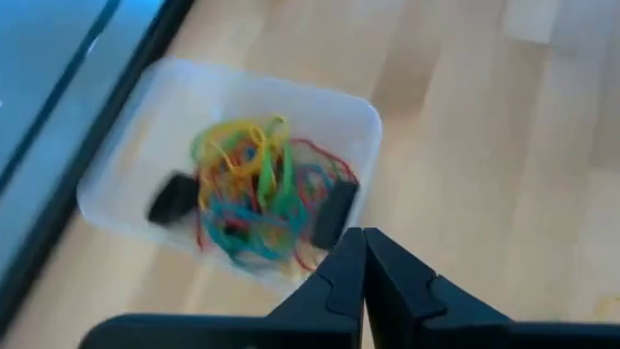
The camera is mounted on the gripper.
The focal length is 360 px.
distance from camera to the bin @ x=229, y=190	286 mm.
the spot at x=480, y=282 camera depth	262 mm.
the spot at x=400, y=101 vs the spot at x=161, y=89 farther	The spot at x=161, y=89.
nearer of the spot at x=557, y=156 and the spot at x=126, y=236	The spot at x=557, y=156.
